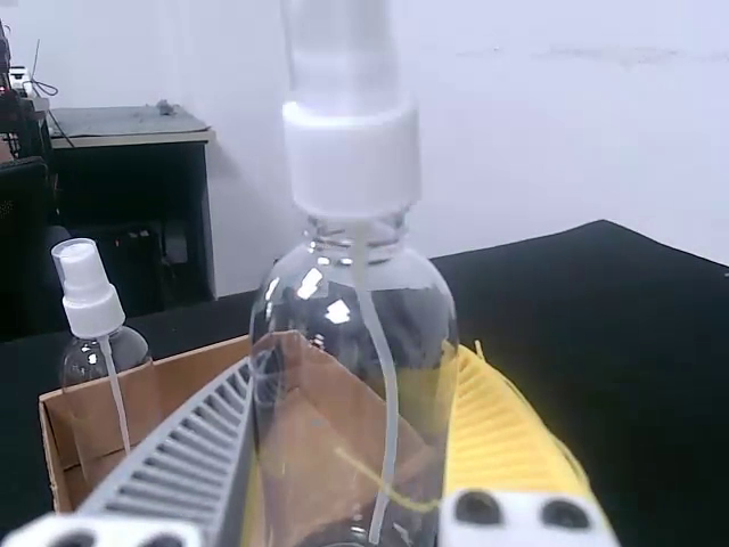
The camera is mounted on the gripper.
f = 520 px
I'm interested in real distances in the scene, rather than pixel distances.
Say how far the spot at (712, 82) is from the spot at (29, 517). Answer in a sentence.
The real-world distance between the spot at (712, 82) and the spot at (29, 517) is approximately 30.4 inches.
Depth reading at the spot at (377, 107)? Answer in a sentence.
The photo places the spot at (377, 107) at a depth of 3.4 inches.
Depth estimate for the spot at (455, 285), please. Answer in a sentence.
The z-distance from the camera to the spot at (455, 285) is 22.5 inches.
Camera distance of the spot at (216, 244)? Answer in a sentence.
From where the picture was taken, the spot at (216, 244) is about 71.5 inches away.
